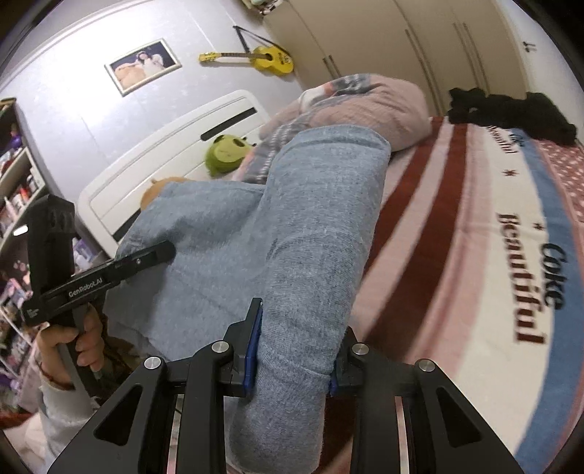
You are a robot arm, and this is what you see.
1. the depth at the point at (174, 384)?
It's about 63 mm away.
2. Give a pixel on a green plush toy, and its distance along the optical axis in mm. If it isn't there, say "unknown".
(225, 155), 1149 mm
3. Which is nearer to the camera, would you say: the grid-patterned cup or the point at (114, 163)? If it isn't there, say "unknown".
unknown
